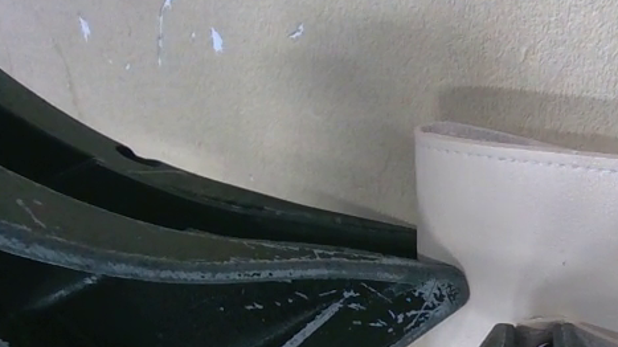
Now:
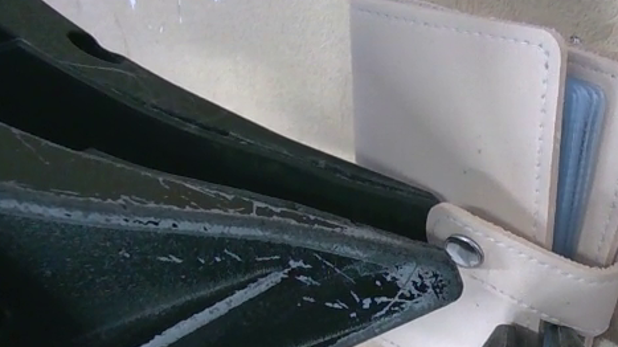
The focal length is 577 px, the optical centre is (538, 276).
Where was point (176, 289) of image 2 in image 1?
moved
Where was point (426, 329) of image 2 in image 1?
out of view
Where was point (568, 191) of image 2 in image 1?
out of view
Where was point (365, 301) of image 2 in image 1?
moved
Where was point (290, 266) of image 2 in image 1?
moved
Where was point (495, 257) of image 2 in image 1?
out of view
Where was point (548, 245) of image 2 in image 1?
out of view
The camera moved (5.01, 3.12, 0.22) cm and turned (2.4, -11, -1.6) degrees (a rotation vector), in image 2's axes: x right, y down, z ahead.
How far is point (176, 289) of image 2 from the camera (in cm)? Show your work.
Match in image 1: it moved, so can't triangulate
Estimated depth ≈ 10.6 cm
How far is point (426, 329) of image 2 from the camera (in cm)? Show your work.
Match in image 1: out of view, so can't triangulate
Estimated depth ≈ 17.1 cm
